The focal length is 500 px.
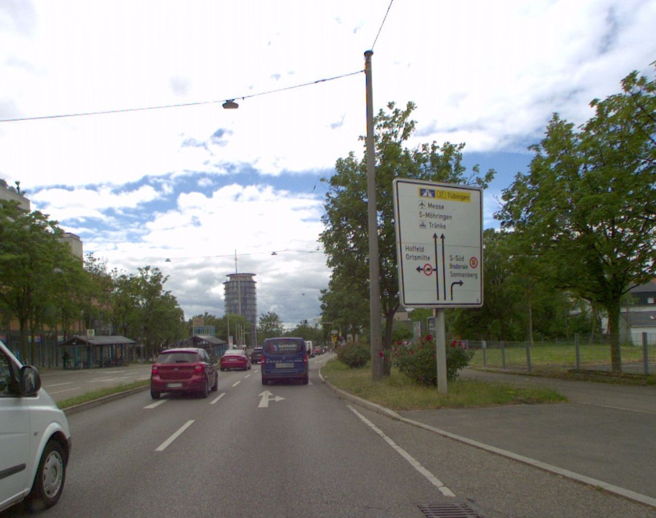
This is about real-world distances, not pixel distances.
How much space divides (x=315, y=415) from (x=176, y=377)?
5091mm

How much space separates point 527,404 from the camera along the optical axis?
34.5 feet

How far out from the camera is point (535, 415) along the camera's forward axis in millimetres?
9025

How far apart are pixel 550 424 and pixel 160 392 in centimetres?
1018

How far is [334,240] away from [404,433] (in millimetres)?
12867

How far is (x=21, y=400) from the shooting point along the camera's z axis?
3.86 m

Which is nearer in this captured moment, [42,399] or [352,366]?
[42,399]

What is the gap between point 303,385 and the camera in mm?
18510

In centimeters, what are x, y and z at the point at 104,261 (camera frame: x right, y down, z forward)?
(-2801, 20, 5940)

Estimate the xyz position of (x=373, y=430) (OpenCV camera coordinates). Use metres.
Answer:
(0.76, 2.96, 8.45)

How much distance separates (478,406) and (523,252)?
841 centimetres

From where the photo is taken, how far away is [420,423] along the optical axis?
8.70 m

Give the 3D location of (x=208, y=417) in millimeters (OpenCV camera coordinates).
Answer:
(-2562, 3297, 9907)

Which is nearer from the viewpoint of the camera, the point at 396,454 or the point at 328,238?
the point at 396,454

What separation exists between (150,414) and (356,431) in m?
5.03

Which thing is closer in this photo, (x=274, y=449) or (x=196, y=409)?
(x=274, y=449)

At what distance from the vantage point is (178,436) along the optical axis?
7.89 metres

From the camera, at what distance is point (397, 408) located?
1027 centimetres

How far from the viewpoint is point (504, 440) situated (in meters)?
7.08

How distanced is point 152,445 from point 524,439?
17.9ft

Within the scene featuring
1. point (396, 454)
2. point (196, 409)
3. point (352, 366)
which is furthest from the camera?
point (352, 366)

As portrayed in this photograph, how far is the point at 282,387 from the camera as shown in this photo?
1746 centimetres

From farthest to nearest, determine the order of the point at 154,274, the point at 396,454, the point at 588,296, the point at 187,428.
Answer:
the point at 154,274
the point at 588,296
the point at 187,428
the point at 396,454
